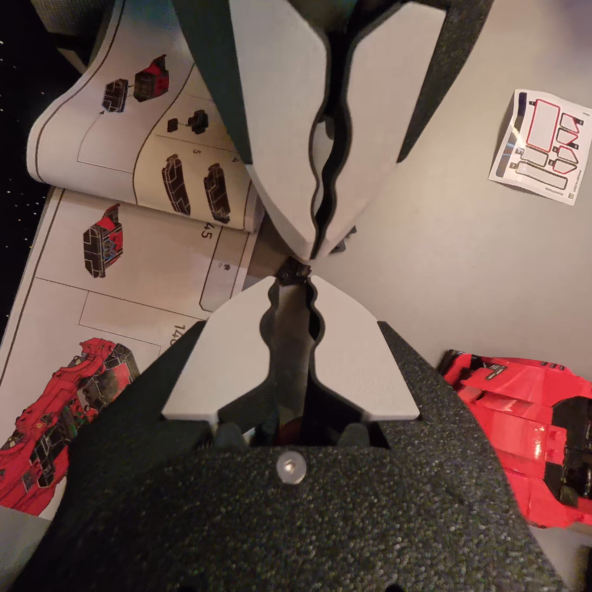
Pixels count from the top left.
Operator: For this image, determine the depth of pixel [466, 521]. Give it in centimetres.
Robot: 4.3
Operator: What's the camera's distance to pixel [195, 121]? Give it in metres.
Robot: 0.139
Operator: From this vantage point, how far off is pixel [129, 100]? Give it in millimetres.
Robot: 144
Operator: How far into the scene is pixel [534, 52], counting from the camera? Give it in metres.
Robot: 0.161
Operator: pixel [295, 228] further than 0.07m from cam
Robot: Yes
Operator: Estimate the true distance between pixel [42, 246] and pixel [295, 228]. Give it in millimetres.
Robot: 155
